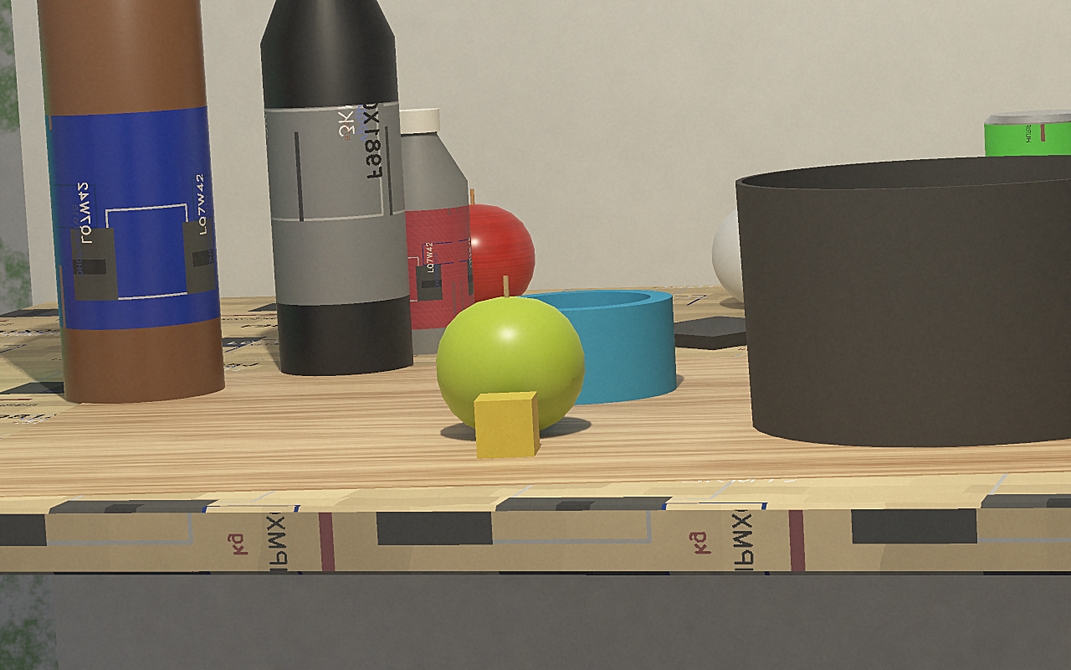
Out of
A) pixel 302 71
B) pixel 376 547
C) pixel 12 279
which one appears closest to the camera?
pixel 376 547

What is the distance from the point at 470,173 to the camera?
7.223ft

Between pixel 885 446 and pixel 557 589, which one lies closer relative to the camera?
pixel 885 446

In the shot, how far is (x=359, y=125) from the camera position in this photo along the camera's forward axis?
1754 mm

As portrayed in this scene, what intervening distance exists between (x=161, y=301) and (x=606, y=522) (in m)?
0.469

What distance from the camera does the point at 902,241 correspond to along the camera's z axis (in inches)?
54.52

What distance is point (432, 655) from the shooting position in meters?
2.253

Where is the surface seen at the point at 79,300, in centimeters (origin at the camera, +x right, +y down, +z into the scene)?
(-24.5, -1.9, 169.8)

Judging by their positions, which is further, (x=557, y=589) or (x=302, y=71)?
(x=557, y=589)

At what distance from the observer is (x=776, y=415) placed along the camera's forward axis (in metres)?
1.448

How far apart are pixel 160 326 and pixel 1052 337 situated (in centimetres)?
52.4

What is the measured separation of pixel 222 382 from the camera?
173.0cm

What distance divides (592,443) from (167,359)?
1.072 ft

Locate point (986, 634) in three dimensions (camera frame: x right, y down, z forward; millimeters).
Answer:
(307, 203, 2144)

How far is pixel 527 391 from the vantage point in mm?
1468

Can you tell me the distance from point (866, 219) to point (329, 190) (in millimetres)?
448

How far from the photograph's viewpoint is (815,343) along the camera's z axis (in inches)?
55.76

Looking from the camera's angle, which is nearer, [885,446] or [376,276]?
[885,446]

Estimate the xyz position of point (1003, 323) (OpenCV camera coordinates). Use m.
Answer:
(0.205, -0.005, 1.385)

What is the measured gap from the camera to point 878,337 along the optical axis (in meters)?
1.396

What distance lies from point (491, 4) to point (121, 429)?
0.674 metres

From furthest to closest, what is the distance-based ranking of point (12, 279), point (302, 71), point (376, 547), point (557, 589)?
point (12, 279)
point (557, 589)
point (302, 71)
point (376, 547)

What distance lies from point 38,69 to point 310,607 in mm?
435
